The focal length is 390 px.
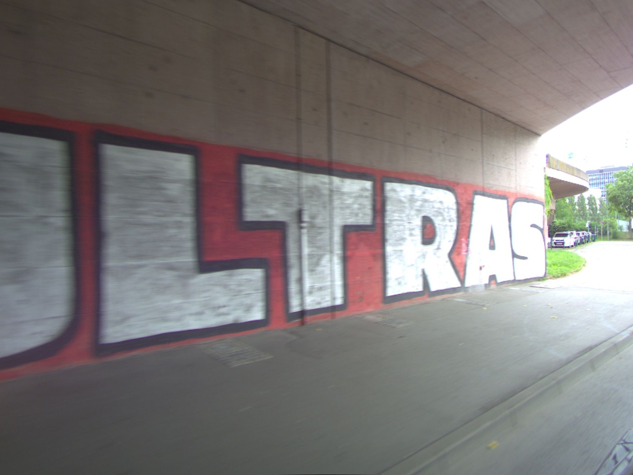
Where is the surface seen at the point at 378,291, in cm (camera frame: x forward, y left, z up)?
(718, -115, -96)

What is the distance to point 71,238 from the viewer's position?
422 centimetres

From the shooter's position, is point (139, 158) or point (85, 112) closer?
point (85, 112)

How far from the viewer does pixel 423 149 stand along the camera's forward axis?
816 cm

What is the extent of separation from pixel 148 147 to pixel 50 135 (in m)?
0.95

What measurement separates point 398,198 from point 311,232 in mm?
2278

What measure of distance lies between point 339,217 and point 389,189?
4.61ft

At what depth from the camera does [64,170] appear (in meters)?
4.19

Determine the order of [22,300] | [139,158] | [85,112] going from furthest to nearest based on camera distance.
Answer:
[139,158] → [85,112] → [22,300]

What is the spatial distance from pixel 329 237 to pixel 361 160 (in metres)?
1.53

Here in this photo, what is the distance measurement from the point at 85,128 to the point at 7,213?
1111 millimetres

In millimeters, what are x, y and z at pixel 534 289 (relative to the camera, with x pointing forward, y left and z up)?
(9609, -5416, -1243)

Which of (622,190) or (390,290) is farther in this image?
(622,190)

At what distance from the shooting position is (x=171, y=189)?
4.89 metres

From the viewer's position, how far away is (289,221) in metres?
6.01

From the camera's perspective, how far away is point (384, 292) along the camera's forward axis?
7293 mm

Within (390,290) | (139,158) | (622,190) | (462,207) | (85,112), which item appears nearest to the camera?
(85,112)

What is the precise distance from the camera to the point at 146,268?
15.5ft

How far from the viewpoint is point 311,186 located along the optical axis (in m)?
6.27

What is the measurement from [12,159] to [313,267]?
13.0 ft

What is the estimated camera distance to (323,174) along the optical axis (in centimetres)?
644

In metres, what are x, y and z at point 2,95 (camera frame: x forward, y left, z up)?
(3.89, 3.04, 1.33)
